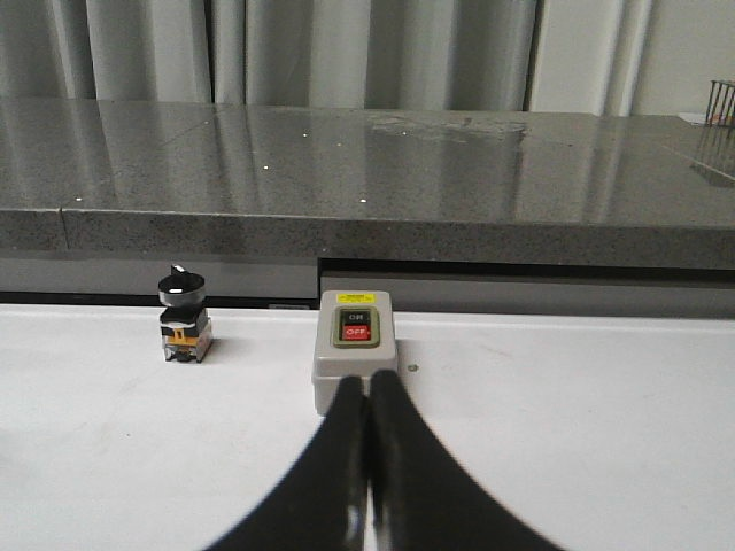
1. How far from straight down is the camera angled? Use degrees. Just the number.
66
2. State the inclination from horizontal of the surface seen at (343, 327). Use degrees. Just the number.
6
